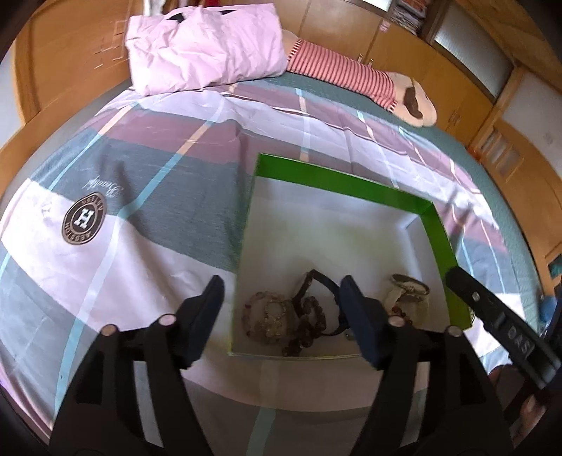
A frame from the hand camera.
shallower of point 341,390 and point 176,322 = point 176,322
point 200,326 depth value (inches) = 2.9
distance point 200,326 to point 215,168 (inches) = 10.7
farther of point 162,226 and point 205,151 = point 205,151
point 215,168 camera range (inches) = 12.1
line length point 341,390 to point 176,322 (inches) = 7.8
